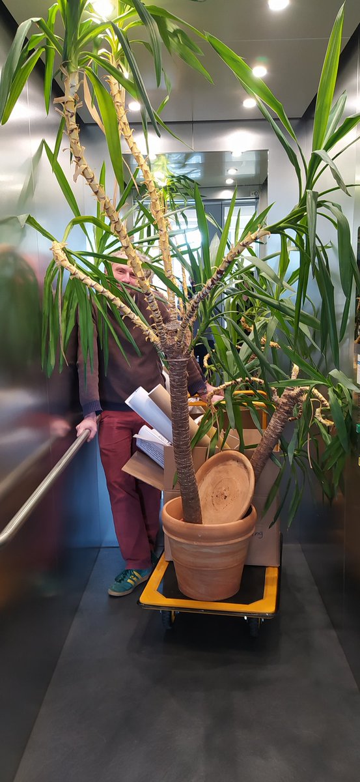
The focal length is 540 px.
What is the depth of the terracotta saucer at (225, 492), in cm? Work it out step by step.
Edge pixels: (225, 450), (225, 524)
True size ≈ 27.7 cm
Size in pixels = 524 − 450 = 74 px
Distance from the camera = focal length × true size / size in pixels = 540 × 27.7 / 74 = 202.1 cm
